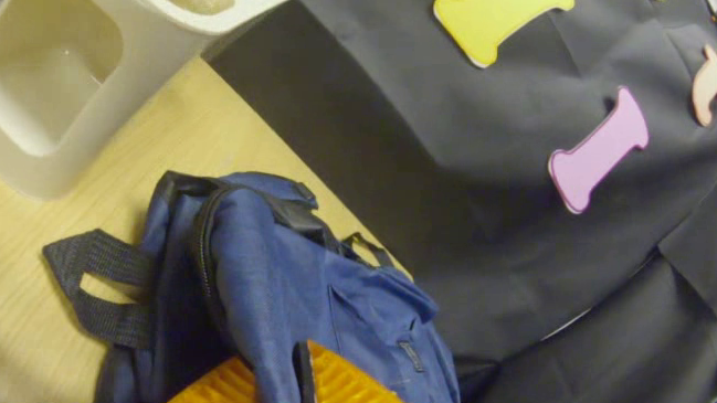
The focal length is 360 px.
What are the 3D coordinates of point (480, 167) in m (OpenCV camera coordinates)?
(0.240, -0.073, 0.663)

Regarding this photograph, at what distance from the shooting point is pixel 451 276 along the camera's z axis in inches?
31.79

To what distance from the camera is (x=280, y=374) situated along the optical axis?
0.105 m

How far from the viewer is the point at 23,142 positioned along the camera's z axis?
0.118 m

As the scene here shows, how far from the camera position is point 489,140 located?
63.7 centimetres

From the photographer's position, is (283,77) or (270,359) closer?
(270,359)

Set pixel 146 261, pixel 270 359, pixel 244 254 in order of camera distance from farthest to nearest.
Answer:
pixel 146 261 → pixel 244 254 → pixel 270 359

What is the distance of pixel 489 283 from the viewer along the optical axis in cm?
80.7

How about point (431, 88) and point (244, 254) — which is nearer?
point (244, 254)

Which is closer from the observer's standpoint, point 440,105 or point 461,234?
point 440,105

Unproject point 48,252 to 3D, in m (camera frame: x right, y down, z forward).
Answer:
(-0.147, 0.031, 0.120)

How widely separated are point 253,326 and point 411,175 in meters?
0.574

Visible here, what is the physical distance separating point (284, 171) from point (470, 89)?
370mm

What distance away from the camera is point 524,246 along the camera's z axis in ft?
2.519

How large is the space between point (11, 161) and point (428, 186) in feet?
2.119

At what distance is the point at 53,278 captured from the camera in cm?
12.8

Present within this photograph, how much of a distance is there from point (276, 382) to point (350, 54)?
0.553 meters

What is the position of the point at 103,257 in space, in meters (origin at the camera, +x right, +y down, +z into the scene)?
(-0.133, 0.036, 0.150)

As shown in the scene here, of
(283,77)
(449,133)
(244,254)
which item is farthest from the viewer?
(449,133)

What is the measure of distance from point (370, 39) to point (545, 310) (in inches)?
33.00

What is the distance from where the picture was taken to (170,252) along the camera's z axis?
0.169m

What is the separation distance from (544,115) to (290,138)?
505 mm

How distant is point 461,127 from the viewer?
622 mm
